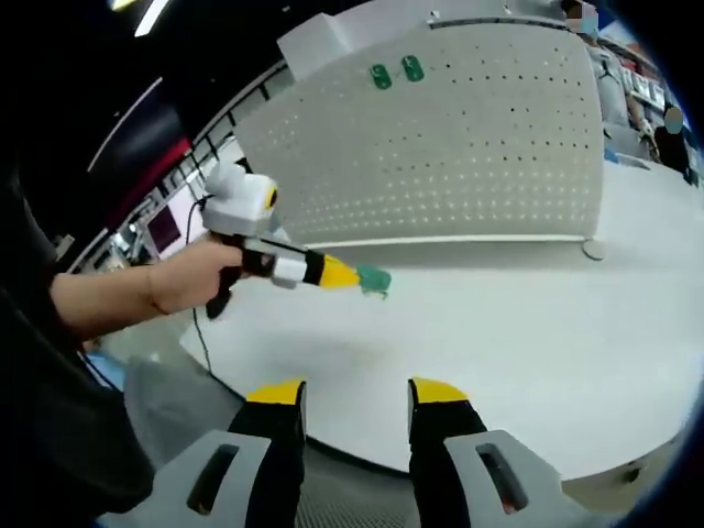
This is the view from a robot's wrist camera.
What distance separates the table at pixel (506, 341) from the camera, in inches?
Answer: 9.1 inches
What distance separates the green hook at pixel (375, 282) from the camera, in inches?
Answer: 10.6 inches
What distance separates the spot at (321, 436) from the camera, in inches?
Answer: 8.7 inches
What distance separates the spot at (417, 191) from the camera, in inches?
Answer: 15.1 inches
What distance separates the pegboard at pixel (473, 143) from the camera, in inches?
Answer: 11.1 inches
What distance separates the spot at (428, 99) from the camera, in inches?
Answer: 10.3 inches
